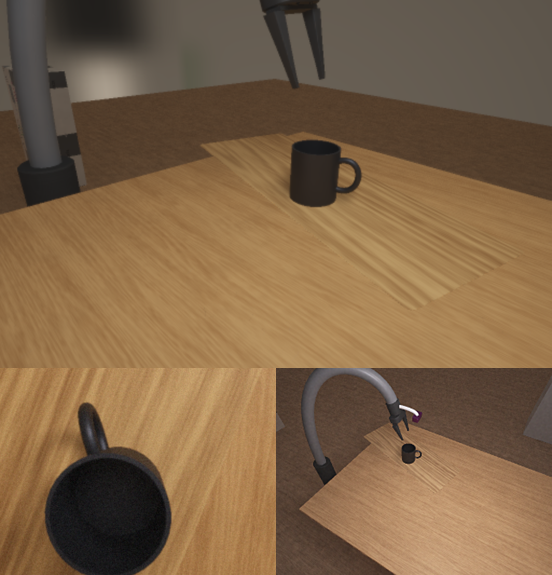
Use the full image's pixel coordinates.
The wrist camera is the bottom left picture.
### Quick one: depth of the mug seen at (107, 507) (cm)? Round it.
30 centimeters.

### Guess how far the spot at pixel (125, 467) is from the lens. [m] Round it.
0.30 meters.

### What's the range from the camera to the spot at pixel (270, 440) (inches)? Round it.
12 inches.

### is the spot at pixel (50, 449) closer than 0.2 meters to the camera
No.

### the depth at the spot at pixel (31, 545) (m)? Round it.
0.31 meters.

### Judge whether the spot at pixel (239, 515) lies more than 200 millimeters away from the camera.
Yes.

